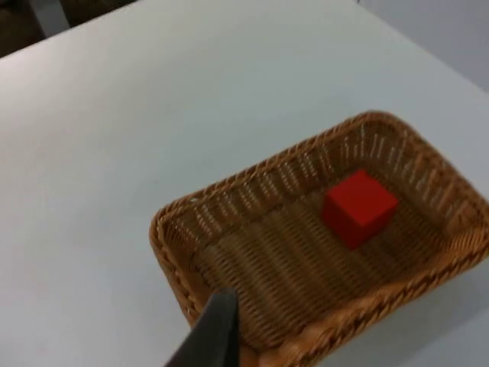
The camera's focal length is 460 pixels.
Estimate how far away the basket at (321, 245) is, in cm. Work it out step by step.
Real span: about 28.9 cm
Edges: (183, 312), (465, 179)
Apparent span = sqrt((465 - 183)^2 + (312 - 179)^2) = 312 px
Depth = focal length * real span / apparent span = 460 * 28.9 / 312 = 42.6 cm
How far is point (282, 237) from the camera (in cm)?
47.2
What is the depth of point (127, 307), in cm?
45.1
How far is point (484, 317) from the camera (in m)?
0.438
